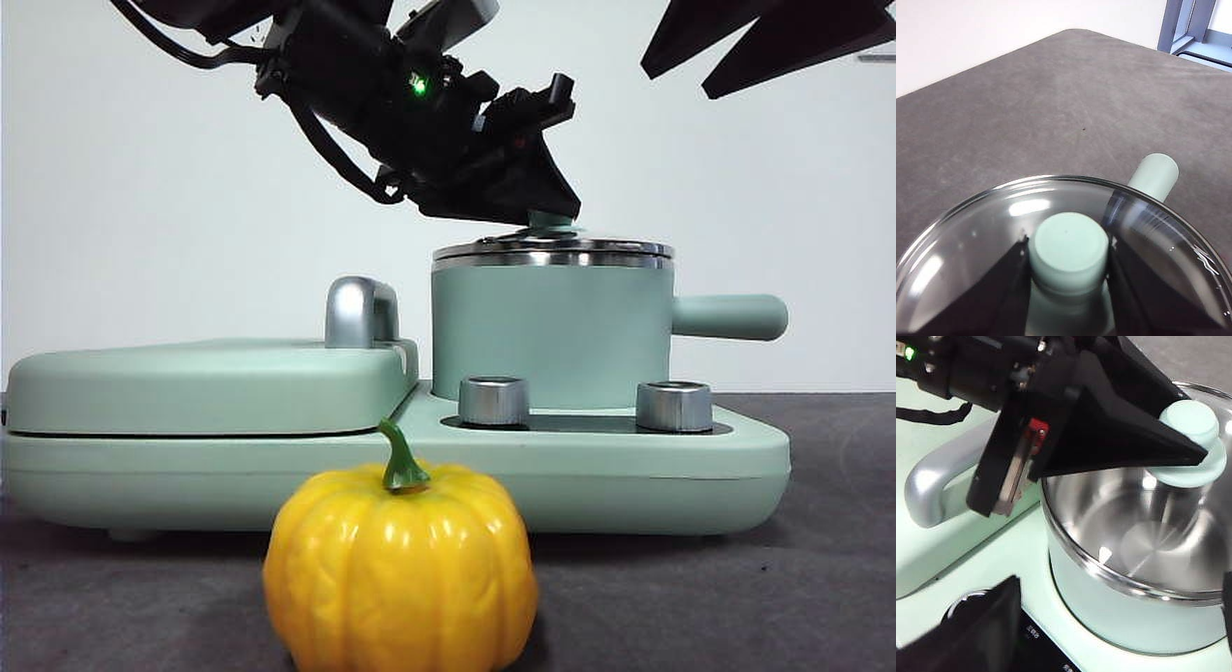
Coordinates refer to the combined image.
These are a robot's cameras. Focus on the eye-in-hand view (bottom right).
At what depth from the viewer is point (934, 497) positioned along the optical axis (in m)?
0.28

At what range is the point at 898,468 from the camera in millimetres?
326

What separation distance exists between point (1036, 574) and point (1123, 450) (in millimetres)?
147

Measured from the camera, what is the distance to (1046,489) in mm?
249

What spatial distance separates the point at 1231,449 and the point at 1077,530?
11.5 centimetres

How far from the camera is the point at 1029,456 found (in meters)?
0.18

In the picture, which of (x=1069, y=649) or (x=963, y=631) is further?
(x=1069, y=649)

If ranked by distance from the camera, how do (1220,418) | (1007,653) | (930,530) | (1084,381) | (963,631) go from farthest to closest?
(930,530), (1220,418), (1084,381), (1007,653), (963,631)

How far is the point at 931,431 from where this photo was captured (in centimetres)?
34.8

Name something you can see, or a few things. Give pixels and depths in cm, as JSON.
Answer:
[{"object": "pot", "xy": [1132, 534], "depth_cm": 31.0}]

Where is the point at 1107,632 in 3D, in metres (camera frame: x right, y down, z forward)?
(0.027, 0.079, 0.271)

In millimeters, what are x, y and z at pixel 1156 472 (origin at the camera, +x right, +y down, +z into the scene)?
(48, -16, 222)

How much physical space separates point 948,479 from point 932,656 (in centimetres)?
20.8

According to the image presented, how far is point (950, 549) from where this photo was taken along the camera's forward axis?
30.6 cm

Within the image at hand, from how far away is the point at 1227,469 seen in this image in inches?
11.17

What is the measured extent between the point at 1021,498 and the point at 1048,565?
5.2 centimetres

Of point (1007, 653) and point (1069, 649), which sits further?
point (1069, 649)

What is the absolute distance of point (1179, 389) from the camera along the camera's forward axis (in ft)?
0.76
